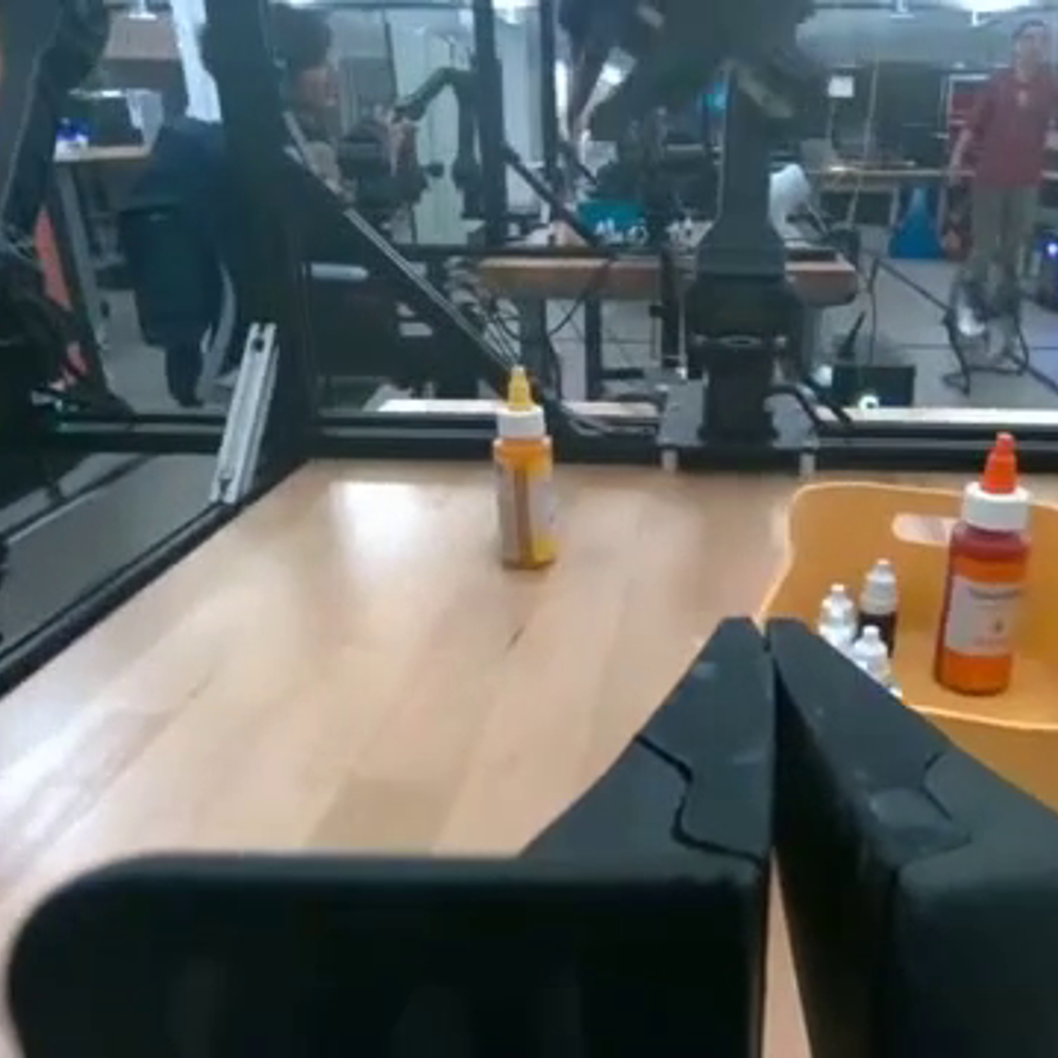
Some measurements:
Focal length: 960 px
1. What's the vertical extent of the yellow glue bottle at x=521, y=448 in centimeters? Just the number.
10.4
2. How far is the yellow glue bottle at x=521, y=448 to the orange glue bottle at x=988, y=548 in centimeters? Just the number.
26.7
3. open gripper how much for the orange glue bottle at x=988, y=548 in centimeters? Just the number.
3.2
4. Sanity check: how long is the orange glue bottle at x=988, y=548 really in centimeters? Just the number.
11.8
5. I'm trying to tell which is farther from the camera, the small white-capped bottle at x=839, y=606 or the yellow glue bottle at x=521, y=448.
yellow glue bottle
